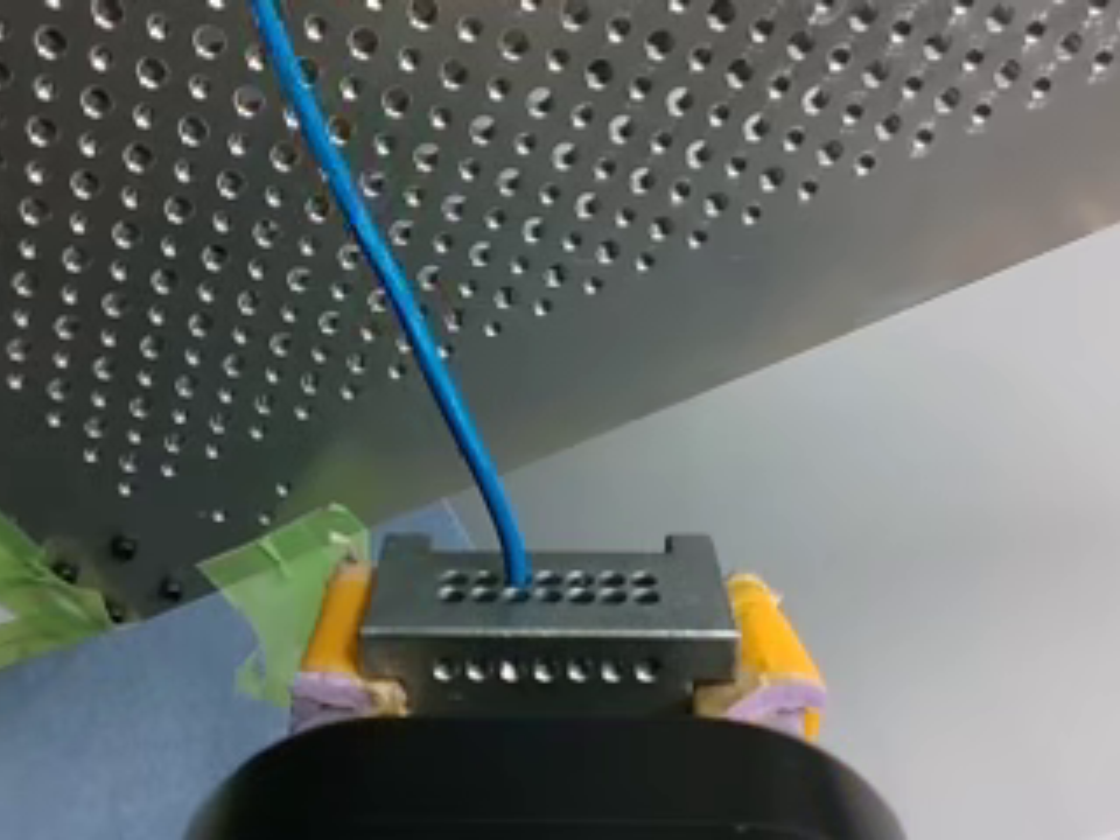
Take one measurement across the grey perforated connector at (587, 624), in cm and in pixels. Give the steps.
Physical size ≈ 3.9 cm
Edge pixels: (365, 622), (733, 626)
Size in the image = √((733 - 365)² + (626 - 622)²) = 368 px
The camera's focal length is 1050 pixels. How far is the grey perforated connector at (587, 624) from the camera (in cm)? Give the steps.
Depth = focal length · physical size / size in the image = 1050 · 3.9 / 368 = 11.1 cm
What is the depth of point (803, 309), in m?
0.40
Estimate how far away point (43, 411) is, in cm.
39.0
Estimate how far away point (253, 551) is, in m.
0.45
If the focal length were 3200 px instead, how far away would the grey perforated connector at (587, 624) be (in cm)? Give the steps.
Depth = focal length · physical size / size in the image = 3200 · 3.9 / 368 = 33.9 cm
